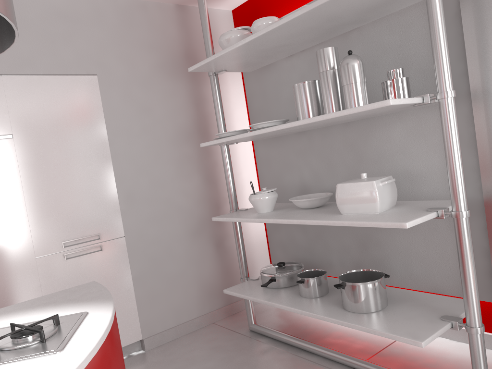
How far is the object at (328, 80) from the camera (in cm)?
214.9
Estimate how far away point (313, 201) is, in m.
2.604
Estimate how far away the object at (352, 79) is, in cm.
198.3
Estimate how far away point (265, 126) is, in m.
2.520
